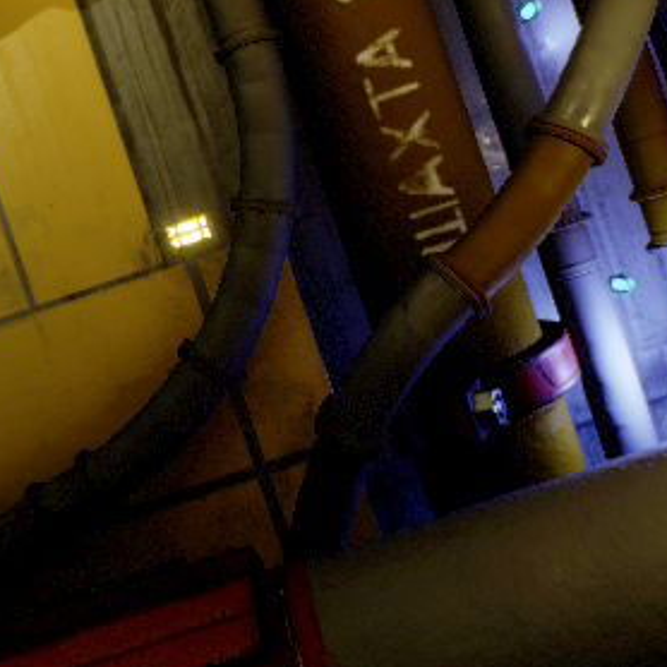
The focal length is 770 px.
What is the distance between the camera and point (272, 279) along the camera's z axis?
3.35m

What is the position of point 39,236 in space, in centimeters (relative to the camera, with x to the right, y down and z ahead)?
(-140, -47, 346)

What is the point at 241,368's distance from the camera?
3.43m

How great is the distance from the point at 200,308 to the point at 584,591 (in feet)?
6.35

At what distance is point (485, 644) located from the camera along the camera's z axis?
257 centimetres

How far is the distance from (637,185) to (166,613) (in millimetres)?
2898

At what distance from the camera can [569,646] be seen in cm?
259

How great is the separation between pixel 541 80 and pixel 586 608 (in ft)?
8.66

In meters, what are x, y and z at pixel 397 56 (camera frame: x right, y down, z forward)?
(0.27, -1.22, 3.28)

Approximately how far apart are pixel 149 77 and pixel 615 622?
2.81 m

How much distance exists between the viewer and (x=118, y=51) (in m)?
3.39

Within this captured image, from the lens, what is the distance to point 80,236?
3.48 metres

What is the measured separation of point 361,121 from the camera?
10.9ft

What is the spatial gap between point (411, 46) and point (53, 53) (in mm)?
1652

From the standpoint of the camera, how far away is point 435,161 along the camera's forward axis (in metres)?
3.36

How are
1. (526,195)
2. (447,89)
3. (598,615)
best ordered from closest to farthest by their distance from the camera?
1. (598,615)
2. (526,195)
3. (447,89)

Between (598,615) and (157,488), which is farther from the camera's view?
(157,488)

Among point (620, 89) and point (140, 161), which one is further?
point (140, 161)

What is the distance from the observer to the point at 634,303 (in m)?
4.28

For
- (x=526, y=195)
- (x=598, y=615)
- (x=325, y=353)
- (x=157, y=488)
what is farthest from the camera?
(x=325, y=353)

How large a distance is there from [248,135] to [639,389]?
223 cm

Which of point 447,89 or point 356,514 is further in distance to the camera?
point 356,514

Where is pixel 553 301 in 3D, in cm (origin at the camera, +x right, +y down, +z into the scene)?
(113, -20, 423)
